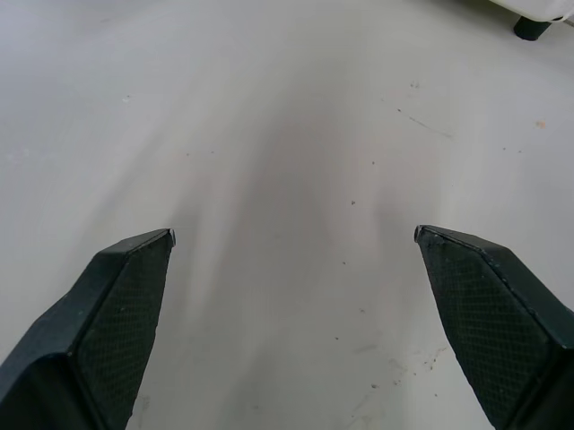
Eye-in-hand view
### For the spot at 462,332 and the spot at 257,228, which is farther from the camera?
The spot at 257,228

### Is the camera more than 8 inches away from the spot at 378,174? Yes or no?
No

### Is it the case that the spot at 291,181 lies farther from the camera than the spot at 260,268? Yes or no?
Yes

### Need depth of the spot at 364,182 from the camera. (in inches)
Approximately 5.9 inches

